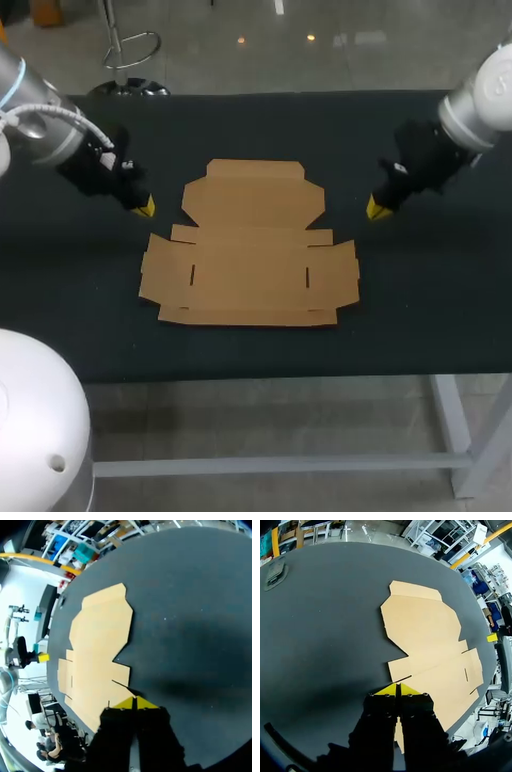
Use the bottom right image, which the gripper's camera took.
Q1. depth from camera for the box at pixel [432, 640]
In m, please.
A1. 0.237 metres

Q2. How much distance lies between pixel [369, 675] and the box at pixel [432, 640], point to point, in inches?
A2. 6.3 inches

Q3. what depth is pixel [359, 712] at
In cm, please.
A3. 15.0 centimetres

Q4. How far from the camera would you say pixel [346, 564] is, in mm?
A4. 209 millimetres

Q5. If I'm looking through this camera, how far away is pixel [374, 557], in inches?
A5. 9.8 inches

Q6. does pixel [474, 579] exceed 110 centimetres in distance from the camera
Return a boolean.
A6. true

